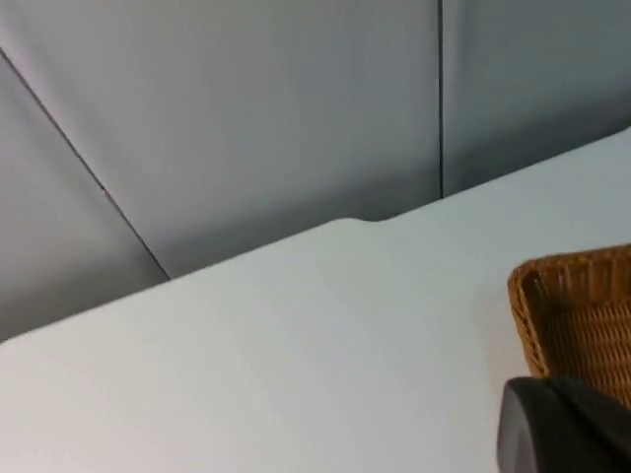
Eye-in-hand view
Which of the two, the spot at column 34, row 362 or the spot at column 158, row 454, is further from the camera? Return JSON.
Answer:
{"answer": "spot at column 34, row 362"}
Which of the two, the spot at column 378, row 209 or the spot at column 35, row 144, is further from the camera? Return JSON.
Answer:
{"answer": "spot at column 378, row 209"}
Is the spot at column 6, row 370 more than 48 cm from where the picture was taken? Return JSON.
Answer:
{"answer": true}
distance camera the spot at column 6, row 410
(in centimeters) Return JSON.
Answer:
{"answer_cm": 70.2}
Could you estimate how far the spot at column 331, row 277 is from the camera in centimeters? Return JSON.
Answer:
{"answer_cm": 71.3}
Give the 3D distance separating the spot at column 34, row 362 and the spot at column 35, row 144. (in centimeters) Return JSON.
Answer:
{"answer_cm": 27.5}
distance the spot at column 331, row 277 and the spot at column 378, row 209
(in centimeters) Return JSON.
Answer:
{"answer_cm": 16.6}
How much distance lies between the spot at column 6, row 410 and the spot at column 6, row 370, point to point in centimeters? Return JSON.
Answer:
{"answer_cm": 5.5}
